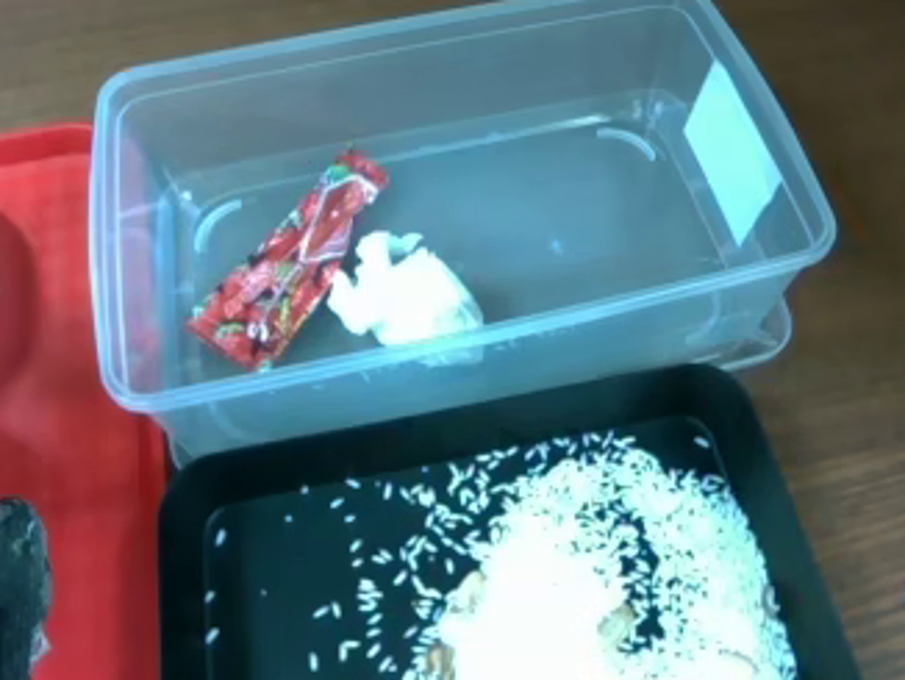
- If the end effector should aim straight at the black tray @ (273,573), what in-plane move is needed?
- 9.3 centimeters left / 24.3 centimeters down
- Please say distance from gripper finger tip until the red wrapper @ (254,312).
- Around 38.0 centimeters
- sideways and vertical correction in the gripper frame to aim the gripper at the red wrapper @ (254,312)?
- 11.6 centimeters left / 16.5 centimeters down
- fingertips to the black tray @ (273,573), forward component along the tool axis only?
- Around 22.7 centimeters
